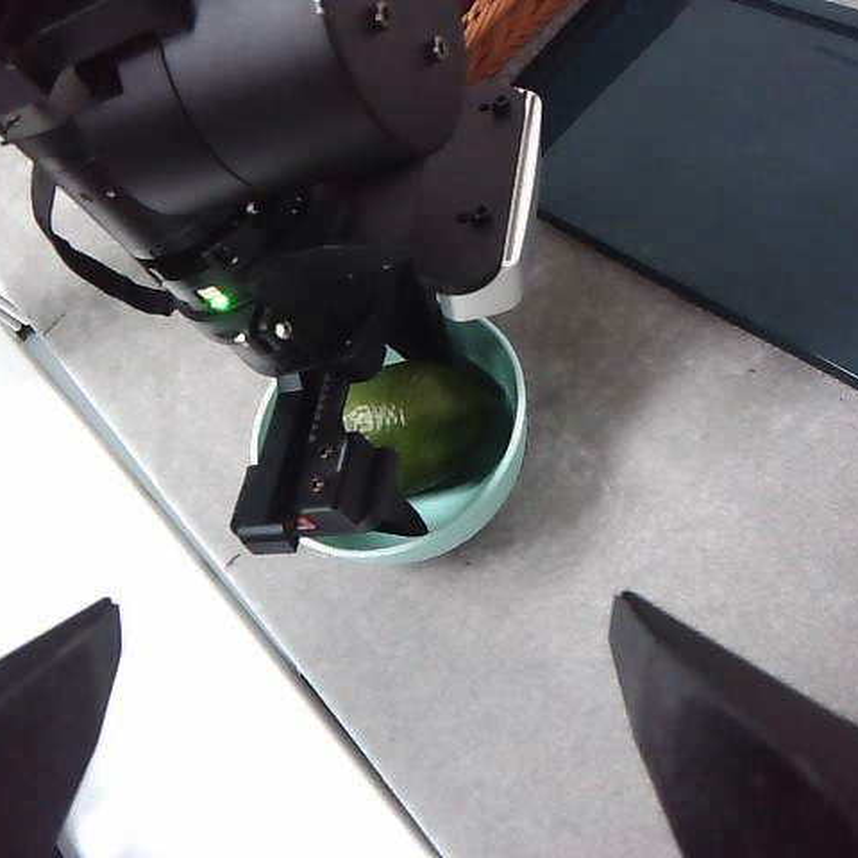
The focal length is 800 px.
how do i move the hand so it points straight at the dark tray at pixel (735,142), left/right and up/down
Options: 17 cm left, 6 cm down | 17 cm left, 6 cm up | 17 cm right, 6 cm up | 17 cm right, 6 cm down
17 cm right, 6 cm up
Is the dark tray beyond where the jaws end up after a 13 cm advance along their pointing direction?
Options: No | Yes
Yes
